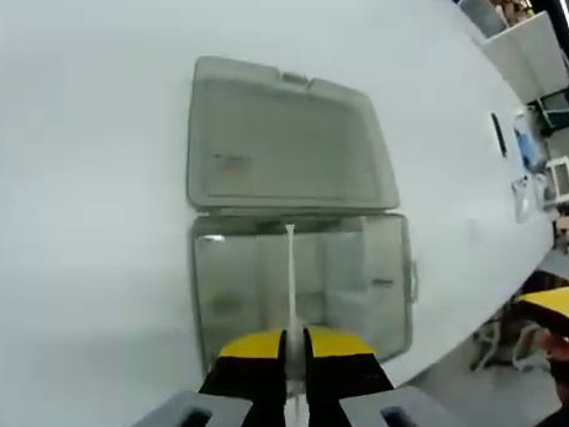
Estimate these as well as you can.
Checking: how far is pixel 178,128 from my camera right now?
17.6 cm
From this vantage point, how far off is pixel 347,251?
18.3 cm
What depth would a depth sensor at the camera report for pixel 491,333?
182.8 cm
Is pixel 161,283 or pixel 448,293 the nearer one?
Pixel 161,283
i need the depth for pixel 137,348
14.2 cm
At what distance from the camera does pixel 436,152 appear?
31.1 cm
